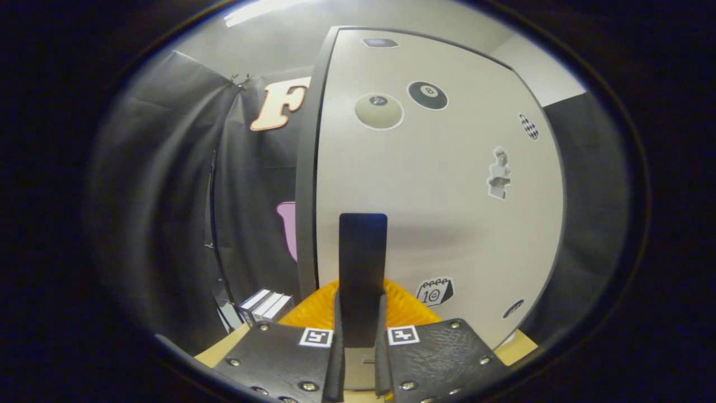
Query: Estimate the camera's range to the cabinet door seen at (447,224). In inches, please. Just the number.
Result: 5.3
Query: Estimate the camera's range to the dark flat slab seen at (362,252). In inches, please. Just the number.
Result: 4.4
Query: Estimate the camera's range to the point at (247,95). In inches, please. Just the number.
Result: 21.6
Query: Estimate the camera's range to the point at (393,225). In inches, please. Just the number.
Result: 5.2
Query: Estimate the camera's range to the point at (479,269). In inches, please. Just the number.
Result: 5.5
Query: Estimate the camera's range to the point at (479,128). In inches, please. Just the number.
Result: 5.4
